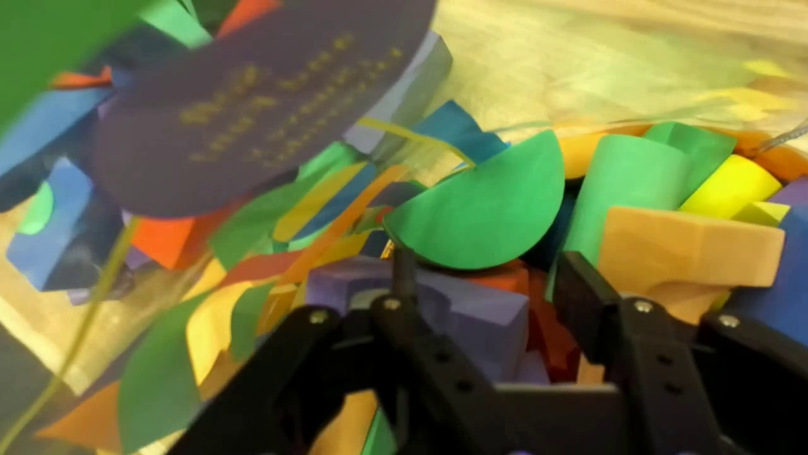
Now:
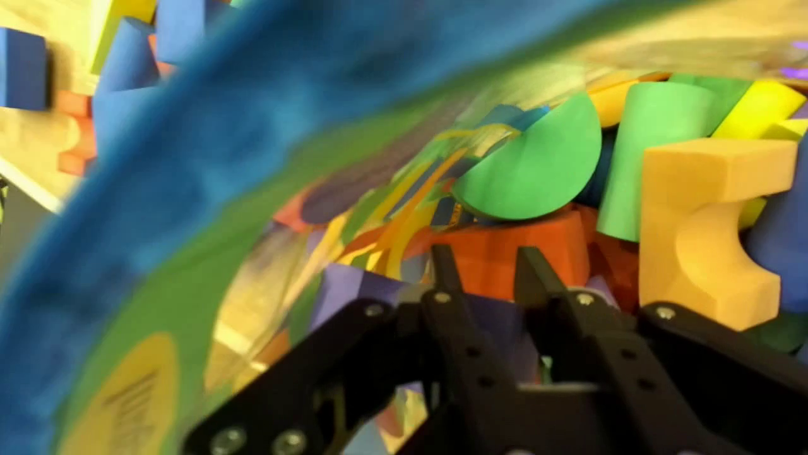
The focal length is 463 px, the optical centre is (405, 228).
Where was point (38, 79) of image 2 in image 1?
out of view
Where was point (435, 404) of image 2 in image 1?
on the gripper
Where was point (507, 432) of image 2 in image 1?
on the gripper
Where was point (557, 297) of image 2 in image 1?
on the gripper
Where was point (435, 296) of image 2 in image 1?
on the gripper
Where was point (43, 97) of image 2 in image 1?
out of view
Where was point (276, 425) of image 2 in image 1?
on the gripper
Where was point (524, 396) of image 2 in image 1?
on the gripper
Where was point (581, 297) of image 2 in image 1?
on the gripper
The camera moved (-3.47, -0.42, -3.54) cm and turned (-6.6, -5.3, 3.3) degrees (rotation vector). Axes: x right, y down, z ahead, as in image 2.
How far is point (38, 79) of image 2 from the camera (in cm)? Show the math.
In image 1: out of view, so can't triangulate
Estimated depth ≈ 46.9 cm
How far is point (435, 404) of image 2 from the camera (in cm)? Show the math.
In image 1: it moves with the camera, so can't triangulate
Estimated depth ≈ 10.3 cm
